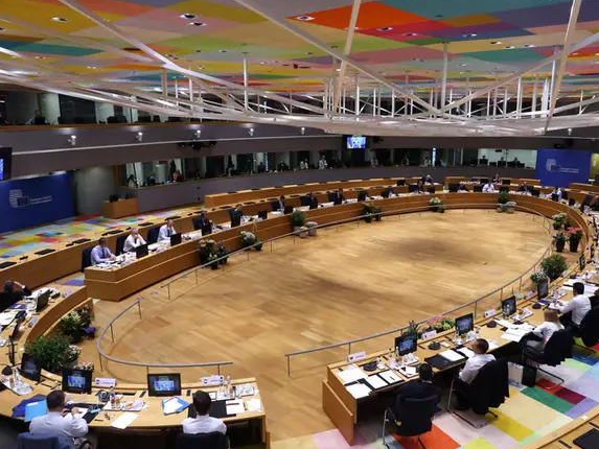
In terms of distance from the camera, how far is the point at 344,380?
6114mm

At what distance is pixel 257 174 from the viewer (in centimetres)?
2369

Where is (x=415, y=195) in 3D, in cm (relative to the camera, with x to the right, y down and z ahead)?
(520, -128, 2086)

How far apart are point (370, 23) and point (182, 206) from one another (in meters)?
17.2

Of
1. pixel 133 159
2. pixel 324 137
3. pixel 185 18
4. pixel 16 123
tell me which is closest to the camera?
pixel 185 18

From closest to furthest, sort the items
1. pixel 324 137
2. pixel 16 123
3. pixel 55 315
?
pixel 55 315, pixel 16 123, pixel 324 137

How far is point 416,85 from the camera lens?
13155 millimetres

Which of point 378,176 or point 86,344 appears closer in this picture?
point 86,344

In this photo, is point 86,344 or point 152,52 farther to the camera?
point 86,344

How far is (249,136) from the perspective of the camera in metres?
23.3

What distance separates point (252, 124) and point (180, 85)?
7080mm

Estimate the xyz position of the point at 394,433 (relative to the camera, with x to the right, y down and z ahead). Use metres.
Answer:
(1.21, 2.64, 5.90)

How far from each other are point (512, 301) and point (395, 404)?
344cm

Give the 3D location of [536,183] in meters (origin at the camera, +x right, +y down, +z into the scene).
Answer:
(11.68, -2.03, 22.60)

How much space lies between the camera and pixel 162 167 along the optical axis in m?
22.8

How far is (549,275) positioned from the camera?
1126 centimetres

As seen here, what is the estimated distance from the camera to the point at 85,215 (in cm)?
1986

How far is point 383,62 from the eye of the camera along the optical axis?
856 centimetres

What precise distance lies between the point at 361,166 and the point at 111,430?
78.1ft

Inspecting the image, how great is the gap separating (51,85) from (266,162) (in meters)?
19.1

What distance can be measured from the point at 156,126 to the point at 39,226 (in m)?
5.81

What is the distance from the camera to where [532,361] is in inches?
283
